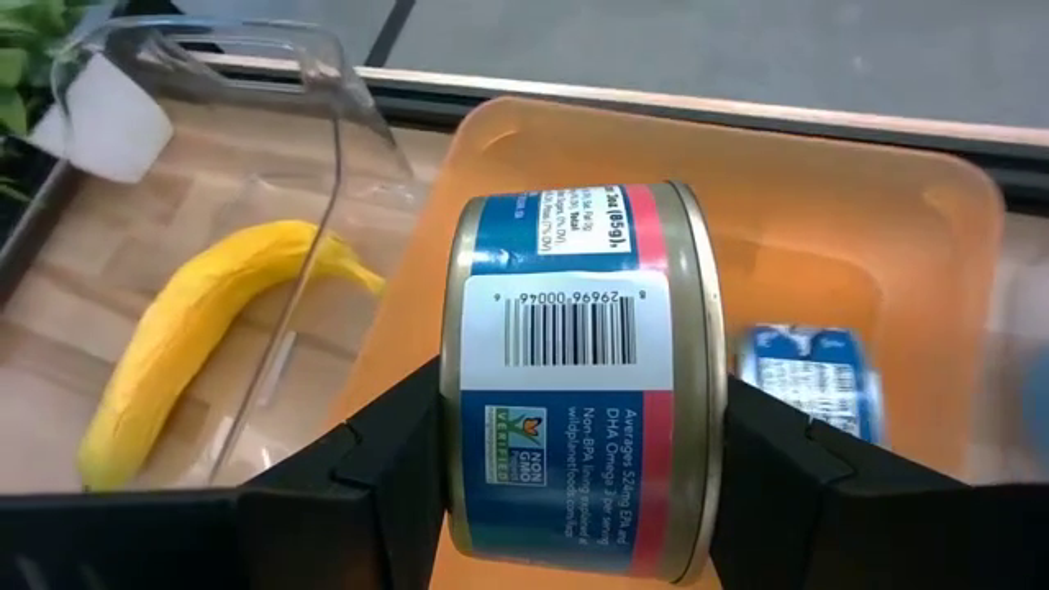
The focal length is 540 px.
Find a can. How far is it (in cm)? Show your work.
Location: (572, 385)
Endpoints: (441, 373), (725, 385)
Size in the image = √((725 − 441)² + (385 − 373)²) = 284 px
Actual size ≈ 4.4 cm
Depth = focal length × actual size / size in the image = 540 × 4.4 / 284 = 8.4 cm
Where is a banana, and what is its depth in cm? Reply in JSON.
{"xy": [181, 343], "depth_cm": 26.8}
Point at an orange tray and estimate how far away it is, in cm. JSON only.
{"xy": [918, 261], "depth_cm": 19.0}
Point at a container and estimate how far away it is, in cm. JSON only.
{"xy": [246, 133], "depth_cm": 35.4}
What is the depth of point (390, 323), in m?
0.209
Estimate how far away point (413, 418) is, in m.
0.075
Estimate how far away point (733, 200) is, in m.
0.236
